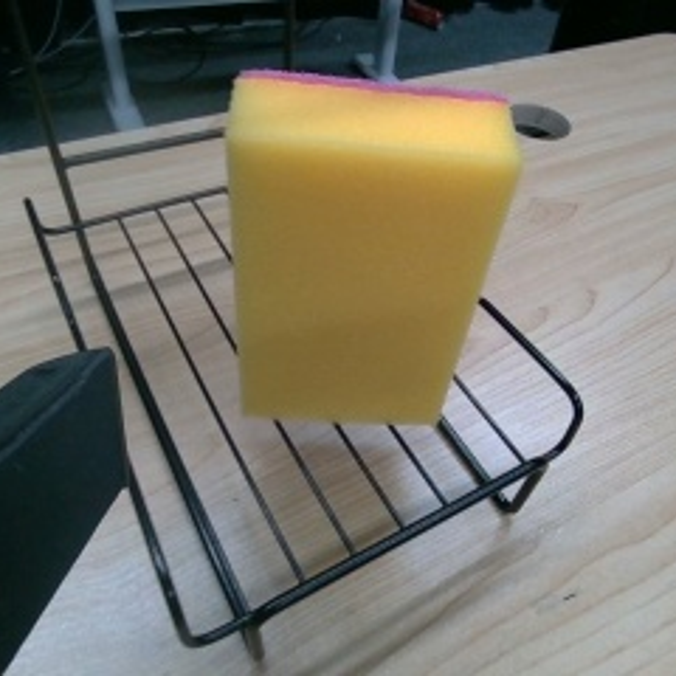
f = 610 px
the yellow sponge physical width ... 65mm
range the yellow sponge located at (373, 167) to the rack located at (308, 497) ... 140mm
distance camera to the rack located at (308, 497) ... 237mm
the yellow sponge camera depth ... 141mm
